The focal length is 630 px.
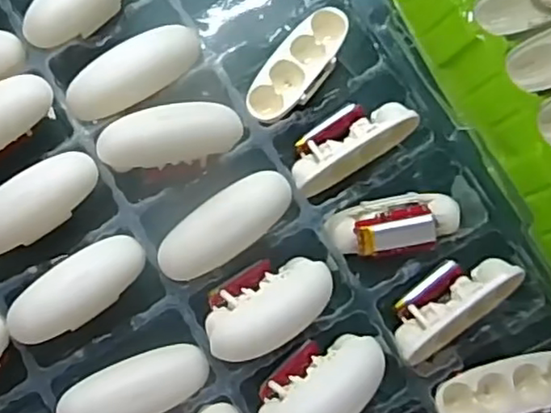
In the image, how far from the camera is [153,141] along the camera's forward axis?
28.8 cm

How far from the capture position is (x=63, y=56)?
29.2cm

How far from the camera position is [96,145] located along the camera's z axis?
0.929 feet

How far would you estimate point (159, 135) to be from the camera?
0.947ft

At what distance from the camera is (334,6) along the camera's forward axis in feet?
1.025

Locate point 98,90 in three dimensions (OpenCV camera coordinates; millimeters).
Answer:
(-82, -53, 281)

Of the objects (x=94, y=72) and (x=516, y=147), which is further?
(x=516, y=147)

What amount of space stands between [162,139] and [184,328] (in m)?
0.088

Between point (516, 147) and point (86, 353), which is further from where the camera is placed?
point (516, 147)

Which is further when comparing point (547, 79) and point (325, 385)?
point (547, 79)

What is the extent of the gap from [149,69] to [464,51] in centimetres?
15.4

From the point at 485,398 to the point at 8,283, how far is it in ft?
0.726

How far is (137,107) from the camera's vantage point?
0.290 metres

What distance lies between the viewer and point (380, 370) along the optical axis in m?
0.286

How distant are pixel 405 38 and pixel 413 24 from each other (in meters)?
0.013

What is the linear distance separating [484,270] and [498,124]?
0.073 m

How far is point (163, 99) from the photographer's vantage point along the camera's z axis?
11.55 inches

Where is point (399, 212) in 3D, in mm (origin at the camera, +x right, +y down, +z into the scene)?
(55, 3, 300)

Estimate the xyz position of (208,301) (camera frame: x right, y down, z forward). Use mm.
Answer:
(-32, 43, 282)

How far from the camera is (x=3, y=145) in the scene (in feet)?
0.928

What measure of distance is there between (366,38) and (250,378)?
167 millimetres
